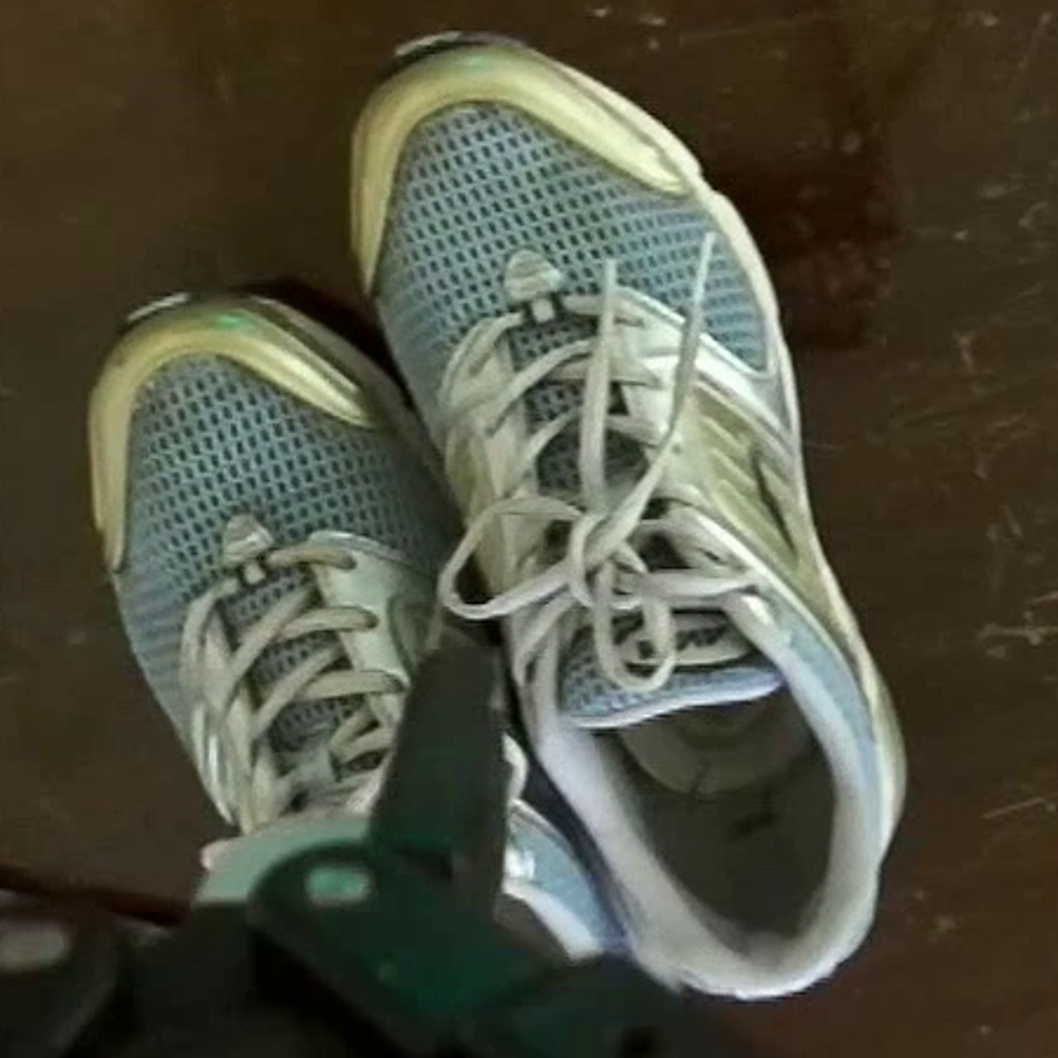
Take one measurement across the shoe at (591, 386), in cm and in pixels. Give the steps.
Actual span ~ 25.1 cm
Opposite edges: (493, 40), (765, 994)
Span in pixels = sqrt((765 - 493)**2 + (994 - 40)**2) = 992 px
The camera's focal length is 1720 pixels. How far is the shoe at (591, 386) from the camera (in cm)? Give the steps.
Depth = focal length * actual span / span in pixels = 1720 * 25.1 / 992 = 43.5 cm
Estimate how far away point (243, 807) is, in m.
0.459
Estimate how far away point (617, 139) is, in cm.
44.5
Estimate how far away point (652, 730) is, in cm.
46.4
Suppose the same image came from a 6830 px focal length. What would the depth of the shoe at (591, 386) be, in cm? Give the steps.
Depth = focal length * actual span / span in pixels = 6830 * 25.1 / 992 = 172.8 cm
